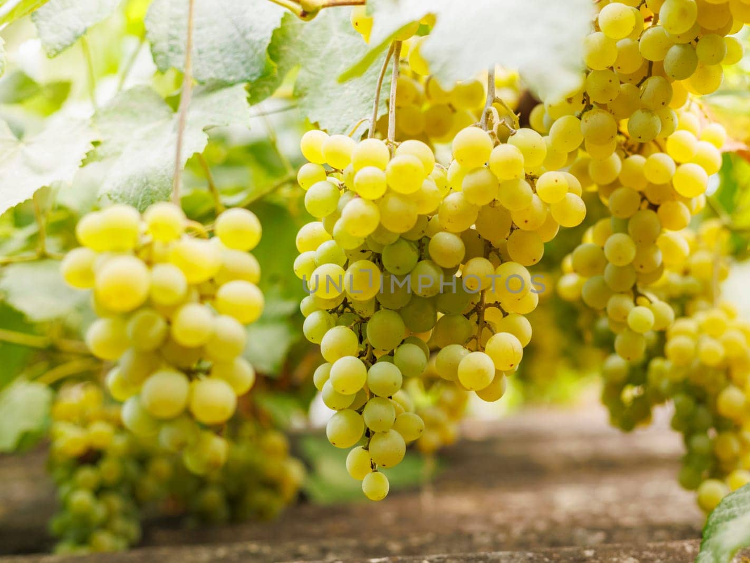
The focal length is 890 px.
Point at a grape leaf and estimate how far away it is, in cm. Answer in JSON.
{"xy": [157, 139], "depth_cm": 42.3}
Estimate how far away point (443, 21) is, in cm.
30.9
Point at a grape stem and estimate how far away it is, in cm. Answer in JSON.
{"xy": [393, 95], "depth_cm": 33.0}
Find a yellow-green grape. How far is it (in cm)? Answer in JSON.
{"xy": [122, 284], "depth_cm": 26.8}
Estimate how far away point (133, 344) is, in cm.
28.0
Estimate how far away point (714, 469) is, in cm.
51.3
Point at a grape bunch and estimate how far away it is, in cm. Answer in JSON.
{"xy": [420, 273], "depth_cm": 32.7}
